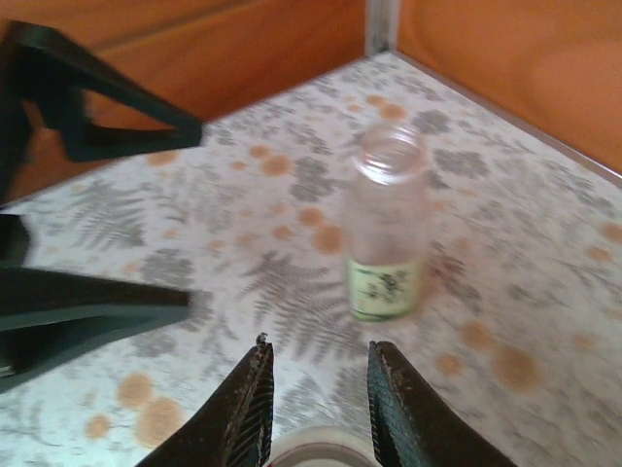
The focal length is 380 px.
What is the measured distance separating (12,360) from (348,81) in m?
0.600

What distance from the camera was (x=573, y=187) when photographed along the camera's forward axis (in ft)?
1.442

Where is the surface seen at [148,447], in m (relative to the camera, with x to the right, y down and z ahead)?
(-0.135, 0.172, 0.307)

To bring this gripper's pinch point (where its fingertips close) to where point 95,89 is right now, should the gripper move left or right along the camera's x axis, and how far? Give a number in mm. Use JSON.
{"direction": "left", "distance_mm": 101}

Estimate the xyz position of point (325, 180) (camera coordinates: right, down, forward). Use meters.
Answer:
(0.016, -0.072, 0.484)

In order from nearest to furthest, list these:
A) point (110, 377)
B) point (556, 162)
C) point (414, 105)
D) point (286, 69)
point (110, 377)
point (556, 162)
point (414, 105)
point (286, 69)

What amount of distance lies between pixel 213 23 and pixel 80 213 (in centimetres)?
33.1

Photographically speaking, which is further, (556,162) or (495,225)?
(556,162)

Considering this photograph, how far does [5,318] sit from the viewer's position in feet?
0.344

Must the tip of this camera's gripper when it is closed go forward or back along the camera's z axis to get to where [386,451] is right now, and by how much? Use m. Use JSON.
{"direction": "back", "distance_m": 0.017}

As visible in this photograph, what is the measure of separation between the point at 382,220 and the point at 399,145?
4.8 centimetres

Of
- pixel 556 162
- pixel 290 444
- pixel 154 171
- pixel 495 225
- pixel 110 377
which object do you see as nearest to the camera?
pixel 290 444

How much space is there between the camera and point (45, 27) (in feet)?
0.537

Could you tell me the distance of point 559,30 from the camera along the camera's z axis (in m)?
0.460

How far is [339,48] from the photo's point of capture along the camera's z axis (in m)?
0.703

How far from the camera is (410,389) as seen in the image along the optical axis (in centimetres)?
6.6

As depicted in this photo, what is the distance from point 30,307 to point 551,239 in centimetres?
44.3

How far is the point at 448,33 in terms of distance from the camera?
1.971ft

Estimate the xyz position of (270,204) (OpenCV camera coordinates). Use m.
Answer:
(-0.051, -0.040, 0.465)

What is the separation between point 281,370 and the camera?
13.26 inches

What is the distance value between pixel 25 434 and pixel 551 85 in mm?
696

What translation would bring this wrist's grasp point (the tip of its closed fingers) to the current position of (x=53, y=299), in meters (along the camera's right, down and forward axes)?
(-0.079, -0.014, 0.016)

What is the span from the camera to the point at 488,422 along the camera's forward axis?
0.970ft

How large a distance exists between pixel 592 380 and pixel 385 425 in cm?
32.5

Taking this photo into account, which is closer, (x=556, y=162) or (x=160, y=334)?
(x=160, y=334)

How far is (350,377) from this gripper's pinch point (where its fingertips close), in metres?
0.250

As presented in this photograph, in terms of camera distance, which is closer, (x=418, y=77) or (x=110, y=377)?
(x=110, y=377)
